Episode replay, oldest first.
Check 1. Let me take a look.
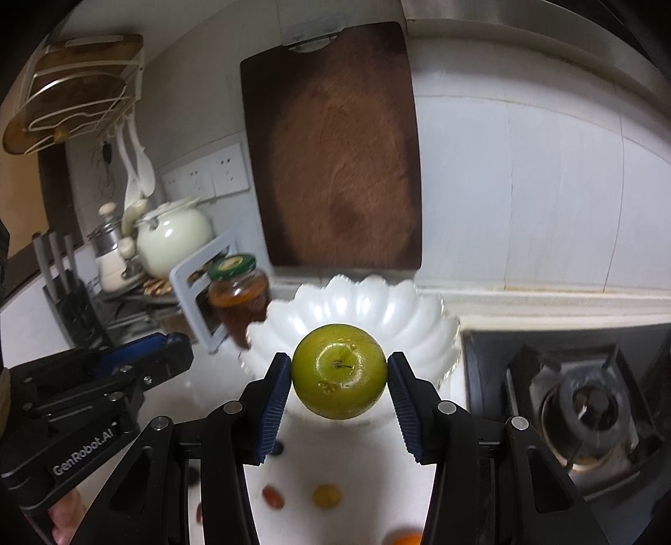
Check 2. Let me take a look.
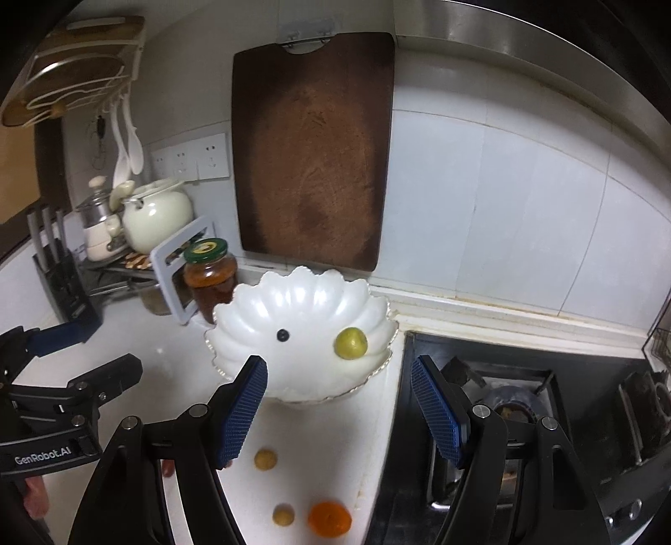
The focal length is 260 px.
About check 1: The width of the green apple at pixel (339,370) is 0.04 m.
